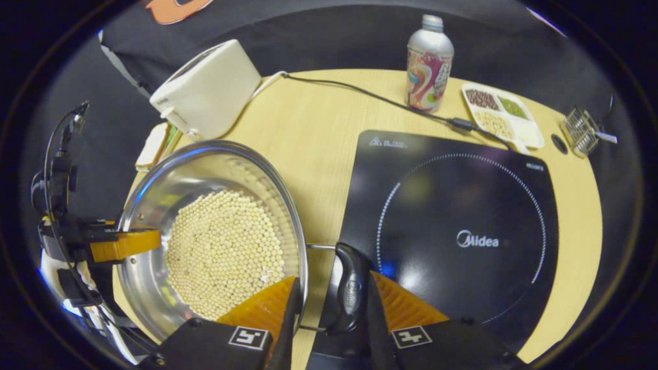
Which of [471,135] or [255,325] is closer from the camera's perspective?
[255,325]

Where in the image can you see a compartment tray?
(504,115)

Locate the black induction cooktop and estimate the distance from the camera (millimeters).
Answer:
[462,218], 174 millimeters

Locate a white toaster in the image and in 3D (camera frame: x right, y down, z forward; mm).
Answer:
(207,89), at (-207, -191, 279)

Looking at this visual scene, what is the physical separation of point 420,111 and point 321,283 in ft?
1.084

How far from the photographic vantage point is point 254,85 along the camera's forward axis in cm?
42.3

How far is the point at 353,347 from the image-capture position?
0.431 feet

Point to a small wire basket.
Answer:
(582, 129)

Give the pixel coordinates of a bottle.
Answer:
(429,64)

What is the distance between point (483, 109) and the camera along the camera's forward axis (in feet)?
0.904

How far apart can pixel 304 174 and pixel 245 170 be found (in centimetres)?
11.3

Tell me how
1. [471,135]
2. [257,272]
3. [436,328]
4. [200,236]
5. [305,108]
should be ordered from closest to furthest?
[436,328], [257,272], [200,236], [471,135], [305,108]

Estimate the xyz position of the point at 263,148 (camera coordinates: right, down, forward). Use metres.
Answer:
(-0.112, -0.072, 0.339)

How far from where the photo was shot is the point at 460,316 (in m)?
0.129

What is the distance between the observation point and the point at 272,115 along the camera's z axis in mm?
378

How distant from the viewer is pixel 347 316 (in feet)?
0.362

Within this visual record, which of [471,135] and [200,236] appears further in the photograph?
[471,135]

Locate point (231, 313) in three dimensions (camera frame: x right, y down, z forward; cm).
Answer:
(-5.0, 7.4, 7.9)

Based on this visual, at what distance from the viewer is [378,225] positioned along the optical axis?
19.4 cm

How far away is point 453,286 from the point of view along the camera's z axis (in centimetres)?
14.6

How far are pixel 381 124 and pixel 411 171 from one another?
0.464 feet

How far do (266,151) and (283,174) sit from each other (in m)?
0.065

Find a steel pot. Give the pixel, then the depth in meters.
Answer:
[172, 179], 0.207 meters
